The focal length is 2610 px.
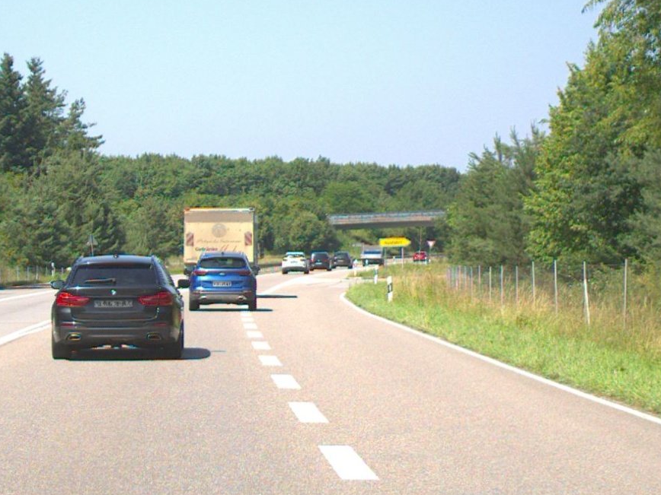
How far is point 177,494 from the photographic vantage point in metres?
16.0

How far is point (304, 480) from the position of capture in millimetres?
17026

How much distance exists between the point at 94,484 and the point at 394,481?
6.49ft

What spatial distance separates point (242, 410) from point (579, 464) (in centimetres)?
644

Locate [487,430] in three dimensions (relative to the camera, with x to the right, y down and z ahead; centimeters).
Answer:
(132, 153, 2197)

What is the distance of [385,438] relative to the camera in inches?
823

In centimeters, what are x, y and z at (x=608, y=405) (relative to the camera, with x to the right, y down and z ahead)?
(271, 154, 2568)

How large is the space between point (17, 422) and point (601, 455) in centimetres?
576

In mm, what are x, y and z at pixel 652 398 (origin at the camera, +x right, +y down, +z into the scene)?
(3252, 1516, 26607)

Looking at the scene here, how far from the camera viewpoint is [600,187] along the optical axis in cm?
7566

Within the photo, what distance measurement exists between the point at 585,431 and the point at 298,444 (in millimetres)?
3185

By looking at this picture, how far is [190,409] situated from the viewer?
24532 millimetres

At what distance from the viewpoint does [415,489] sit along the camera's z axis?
16542 millimetres

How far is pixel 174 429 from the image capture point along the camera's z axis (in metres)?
21.7

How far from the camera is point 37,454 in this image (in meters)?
19.0

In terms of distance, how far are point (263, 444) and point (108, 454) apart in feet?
4.78

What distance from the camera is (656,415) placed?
24.2m
